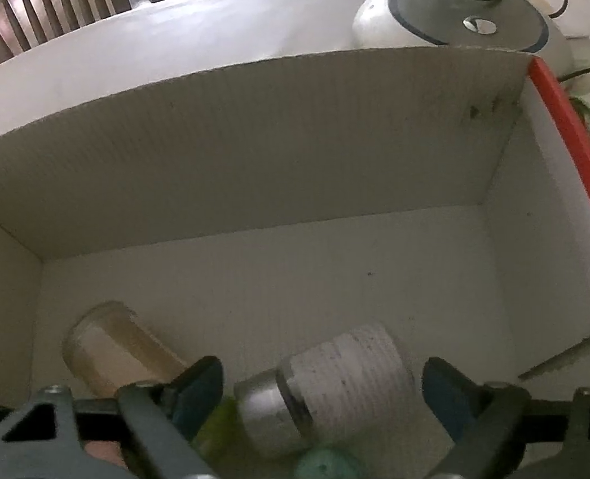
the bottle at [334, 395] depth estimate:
0.14 m
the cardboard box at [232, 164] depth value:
0.18 m
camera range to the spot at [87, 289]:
0.22 m
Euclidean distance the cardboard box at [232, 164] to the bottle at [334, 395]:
0.10 m
